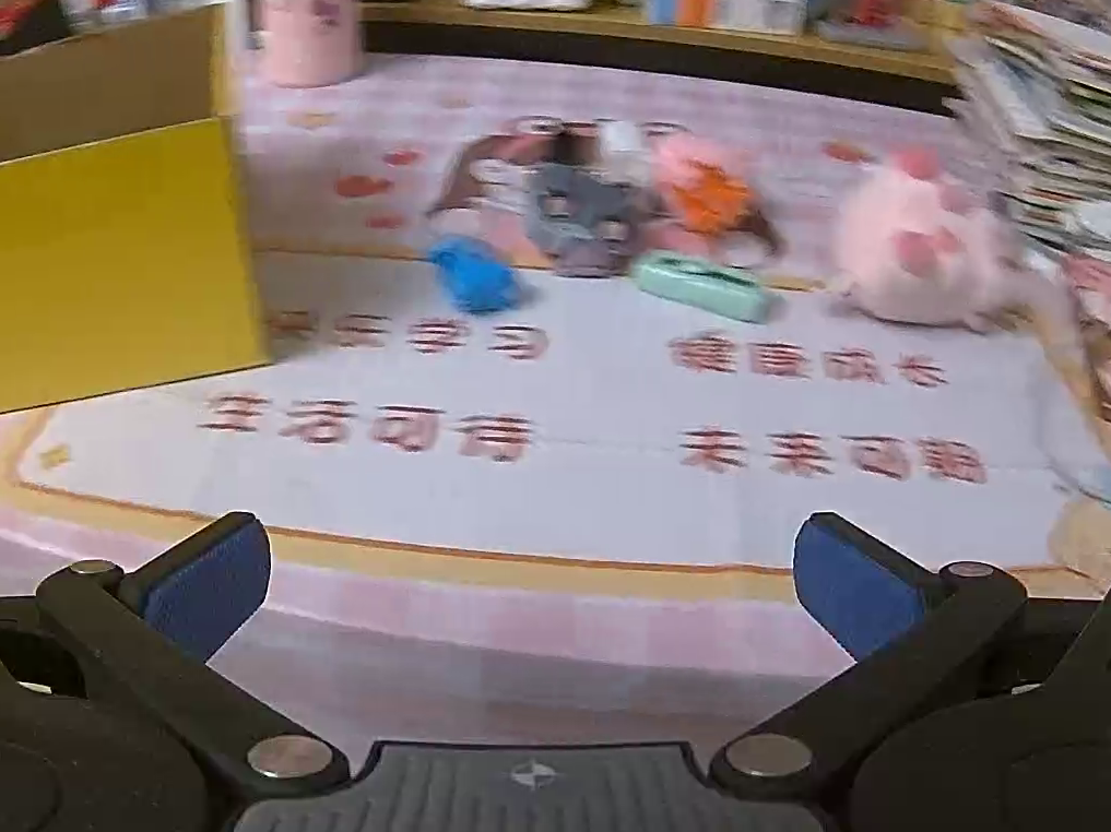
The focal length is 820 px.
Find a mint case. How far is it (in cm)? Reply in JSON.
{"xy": [700, 286], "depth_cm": 41.4}
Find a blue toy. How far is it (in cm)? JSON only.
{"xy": [473, 275], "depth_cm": 39.6}
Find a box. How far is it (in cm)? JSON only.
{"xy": [12, 268], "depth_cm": 28.9}
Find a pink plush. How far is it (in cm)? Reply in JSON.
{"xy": [924, 246], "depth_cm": 37.2}
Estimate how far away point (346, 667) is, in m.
0.259
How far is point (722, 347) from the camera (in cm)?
39.3
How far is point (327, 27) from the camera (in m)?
0.656
